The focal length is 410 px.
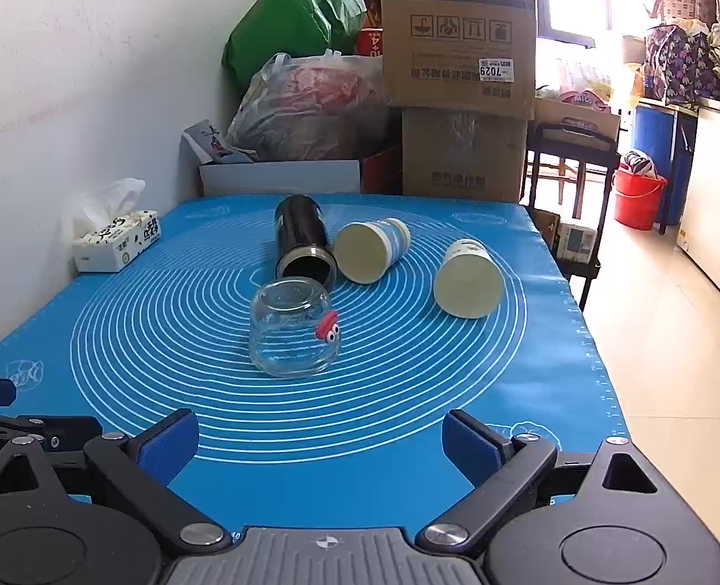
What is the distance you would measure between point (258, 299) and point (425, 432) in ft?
0.567

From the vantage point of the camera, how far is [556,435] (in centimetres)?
27.0

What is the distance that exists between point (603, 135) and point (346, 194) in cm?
54.5

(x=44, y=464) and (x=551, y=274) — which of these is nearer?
(x=44, y=464)

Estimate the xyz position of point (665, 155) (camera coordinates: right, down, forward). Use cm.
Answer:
(171.8, -78.6, 174.9)

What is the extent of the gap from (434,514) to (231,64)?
1.042 meters

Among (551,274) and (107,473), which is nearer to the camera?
(107,473)

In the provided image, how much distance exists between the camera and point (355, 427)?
0.953 ft

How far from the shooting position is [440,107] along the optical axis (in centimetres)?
65.3

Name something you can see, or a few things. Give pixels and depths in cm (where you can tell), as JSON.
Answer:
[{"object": "blue mat", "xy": [107, 329], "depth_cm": 40.5}, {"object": "black flask", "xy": [301, 240], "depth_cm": 43.4}, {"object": "glass cup", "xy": [292, 337]}]

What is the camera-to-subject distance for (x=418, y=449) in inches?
10.64

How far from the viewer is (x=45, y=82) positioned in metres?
0.414

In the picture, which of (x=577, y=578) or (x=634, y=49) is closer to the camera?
(x=577, y=578)

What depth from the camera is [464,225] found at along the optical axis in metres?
0.634

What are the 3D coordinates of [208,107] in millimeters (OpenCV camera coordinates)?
(-351, -447, 871)

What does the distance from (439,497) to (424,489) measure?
0.011 meters

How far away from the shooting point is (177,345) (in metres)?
0.380

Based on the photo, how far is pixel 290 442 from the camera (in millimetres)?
278
